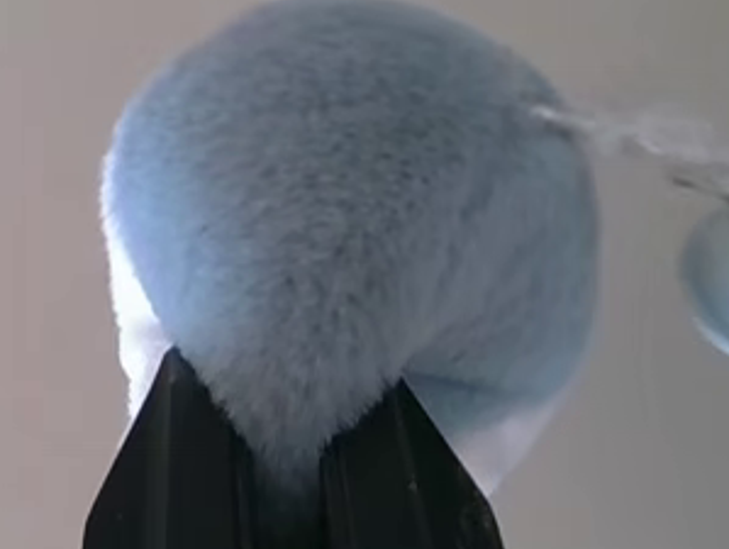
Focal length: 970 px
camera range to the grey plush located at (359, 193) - 113 mm.
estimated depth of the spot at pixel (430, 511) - 90 mm.
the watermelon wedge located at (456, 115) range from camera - No watermelon wedge in view.
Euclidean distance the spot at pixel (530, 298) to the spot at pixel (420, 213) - 20 mm.
